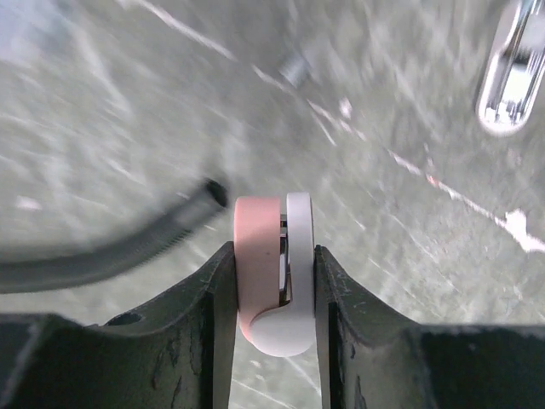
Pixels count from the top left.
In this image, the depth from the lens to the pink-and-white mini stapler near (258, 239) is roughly twelve centimetres.
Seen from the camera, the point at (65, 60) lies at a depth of twenty-six centimetres.
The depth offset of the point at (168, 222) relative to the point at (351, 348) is nineteen centimetres.
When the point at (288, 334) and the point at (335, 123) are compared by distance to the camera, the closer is the point at (288, 334).
